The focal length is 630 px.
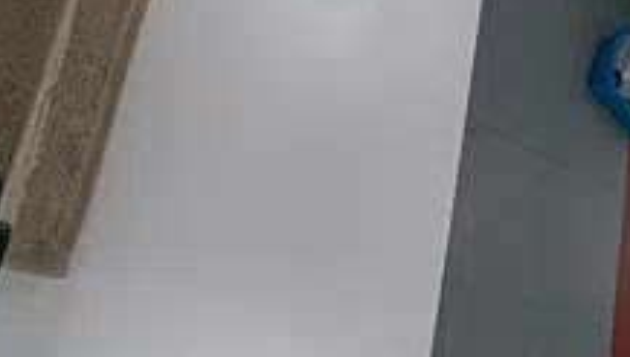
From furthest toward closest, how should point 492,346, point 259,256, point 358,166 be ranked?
point 492,346, point 358,166, point 259,256

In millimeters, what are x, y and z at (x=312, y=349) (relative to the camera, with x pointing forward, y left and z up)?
(326, 2, -89)

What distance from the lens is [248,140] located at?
0.318 metres

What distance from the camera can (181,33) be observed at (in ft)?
0.993

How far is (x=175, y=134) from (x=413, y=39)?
0.172 meters

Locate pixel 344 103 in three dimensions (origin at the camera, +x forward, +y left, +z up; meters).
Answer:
(0.358, -0.014, 0.041)

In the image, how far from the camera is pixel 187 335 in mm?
286

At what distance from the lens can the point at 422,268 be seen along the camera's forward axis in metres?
0.380

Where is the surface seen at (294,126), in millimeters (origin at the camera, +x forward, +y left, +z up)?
(336, 12, 27)

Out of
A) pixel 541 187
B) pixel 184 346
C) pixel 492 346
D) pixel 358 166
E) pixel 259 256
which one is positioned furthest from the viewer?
pixel 541 187

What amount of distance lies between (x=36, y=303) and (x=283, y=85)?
166mm

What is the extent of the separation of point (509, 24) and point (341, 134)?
157.8cm

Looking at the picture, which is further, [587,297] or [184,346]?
[587,297]

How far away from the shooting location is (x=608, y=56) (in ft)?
6.443

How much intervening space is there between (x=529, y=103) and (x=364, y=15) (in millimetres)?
1545

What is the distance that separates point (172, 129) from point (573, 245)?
1766mm

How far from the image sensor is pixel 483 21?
1.743 meters

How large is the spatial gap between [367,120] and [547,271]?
61.47 inches

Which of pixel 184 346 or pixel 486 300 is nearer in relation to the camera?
pixel 184 346

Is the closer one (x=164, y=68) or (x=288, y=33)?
(x=164, y=68)

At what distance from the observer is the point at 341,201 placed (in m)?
0.349

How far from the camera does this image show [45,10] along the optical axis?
0.779ft

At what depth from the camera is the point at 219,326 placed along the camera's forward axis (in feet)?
0.972
